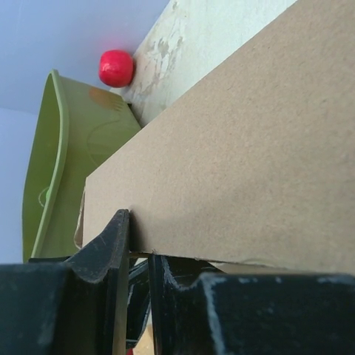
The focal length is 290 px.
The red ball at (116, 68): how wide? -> I'd say 7.6 cm.
